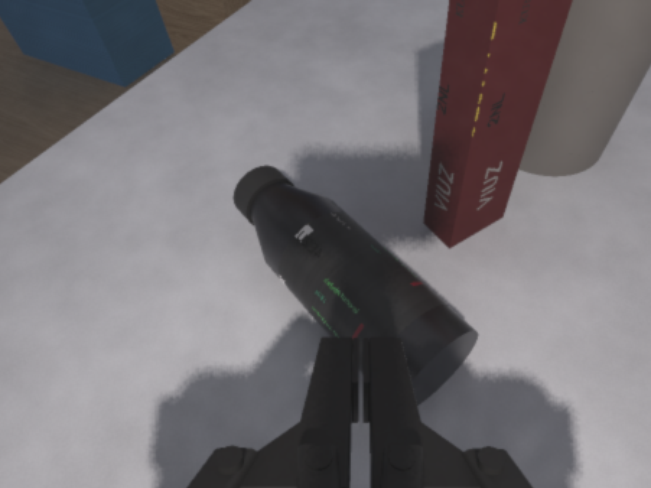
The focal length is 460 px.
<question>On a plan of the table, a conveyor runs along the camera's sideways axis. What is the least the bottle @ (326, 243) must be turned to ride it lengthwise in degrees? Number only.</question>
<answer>53</answer>
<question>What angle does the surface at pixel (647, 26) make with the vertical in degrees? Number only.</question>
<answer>2</answer>
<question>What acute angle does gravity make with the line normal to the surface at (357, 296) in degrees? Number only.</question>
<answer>25</answer>
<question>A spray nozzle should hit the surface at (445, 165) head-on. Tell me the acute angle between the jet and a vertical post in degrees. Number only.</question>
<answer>90</answer>
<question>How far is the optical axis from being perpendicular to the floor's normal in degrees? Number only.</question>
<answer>51</answer>
